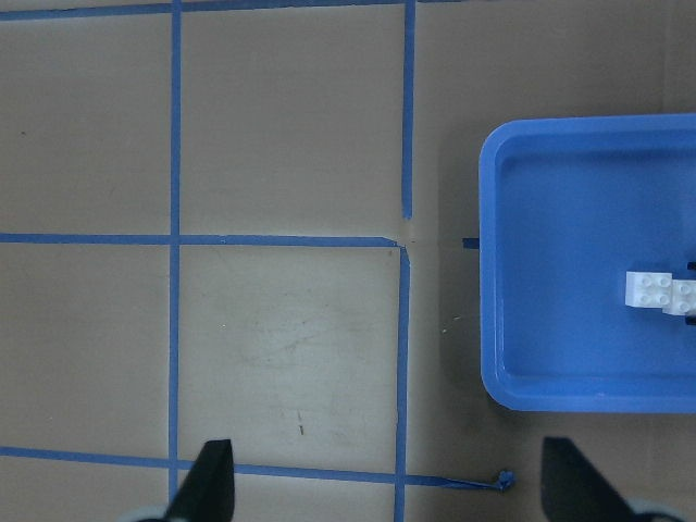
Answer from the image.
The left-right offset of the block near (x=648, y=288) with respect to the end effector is 25.6 cm right.
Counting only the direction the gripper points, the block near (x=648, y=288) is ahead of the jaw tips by 30.1 cm.
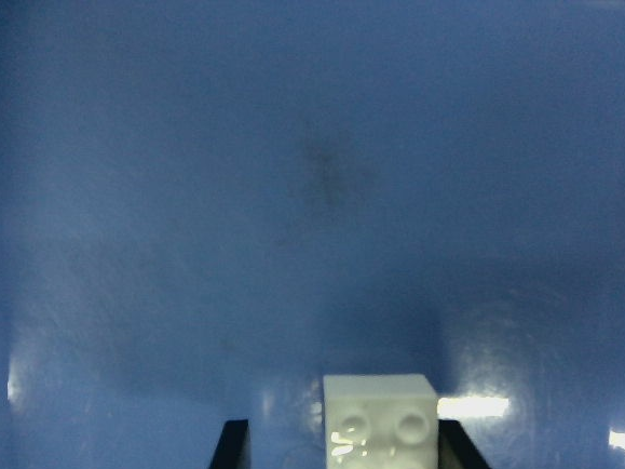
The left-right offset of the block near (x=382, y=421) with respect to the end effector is 1.0 cm right.
